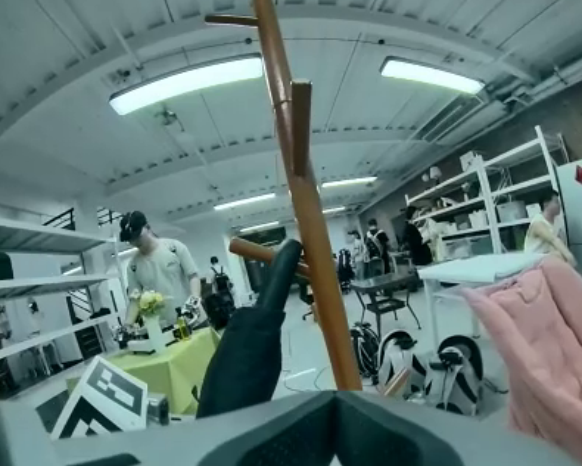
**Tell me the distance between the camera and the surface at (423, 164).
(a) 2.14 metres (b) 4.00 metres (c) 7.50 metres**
b

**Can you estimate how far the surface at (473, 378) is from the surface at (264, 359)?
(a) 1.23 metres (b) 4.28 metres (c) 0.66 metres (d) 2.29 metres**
a

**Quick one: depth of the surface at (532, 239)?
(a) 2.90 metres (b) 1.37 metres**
b

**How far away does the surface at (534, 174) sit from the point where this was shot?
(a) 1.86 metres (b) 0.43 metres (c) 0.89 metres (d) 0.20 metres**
a

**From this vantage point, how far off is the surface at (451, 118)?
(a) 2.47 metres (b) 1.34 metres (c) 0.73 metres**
a

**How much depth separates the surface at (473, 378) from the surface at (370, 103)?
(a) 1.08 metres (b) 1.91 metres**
b

